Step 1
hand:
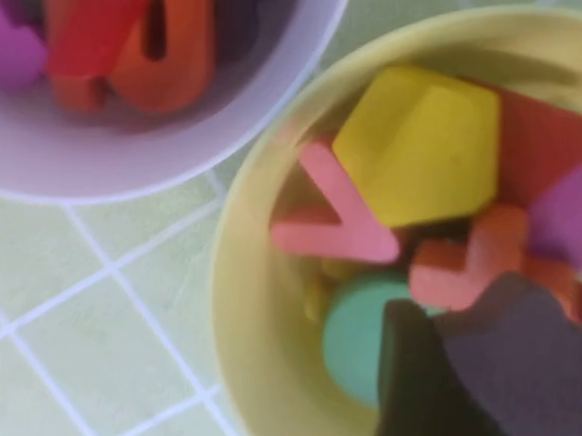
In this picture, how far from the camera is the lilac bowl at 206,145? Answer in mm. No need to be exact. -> 146mm or so.
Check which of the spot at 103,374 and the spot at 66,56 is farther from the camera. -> I'd go with the spot at 103,374.
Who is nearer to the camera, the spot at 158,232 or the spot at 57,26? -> The spot at 57,26 is in front.
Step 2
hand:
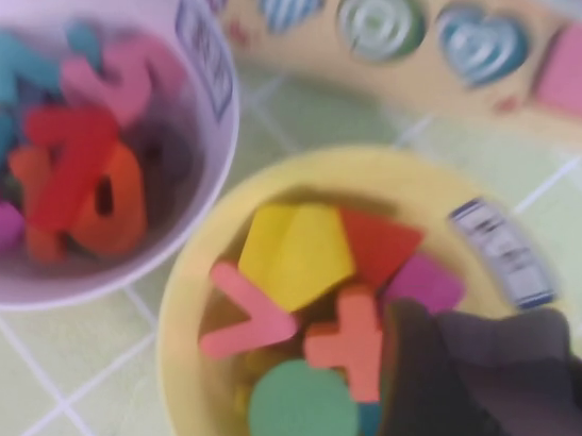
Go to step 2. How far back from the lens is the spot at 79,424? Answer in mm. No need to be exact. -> Approximately 224mm.
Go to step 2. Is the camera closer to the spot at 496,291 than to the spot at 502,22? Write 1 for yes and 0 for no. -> 1
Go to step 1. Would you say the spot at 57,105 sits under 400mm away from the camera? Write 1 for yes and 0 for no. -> 1
